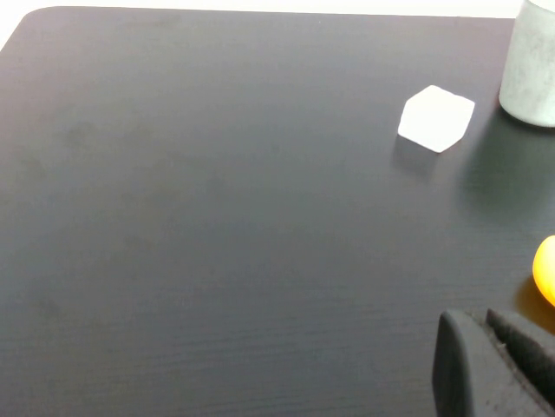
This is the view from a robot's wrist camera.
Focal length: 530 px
- depth reading for the point at (437,163): 0.360 m
- camera depth of the point at (331,332): 0.242 m
- the point at (406,316) depth value: 0.253 m
- the point at (323,224) camera depth: 0.301 m
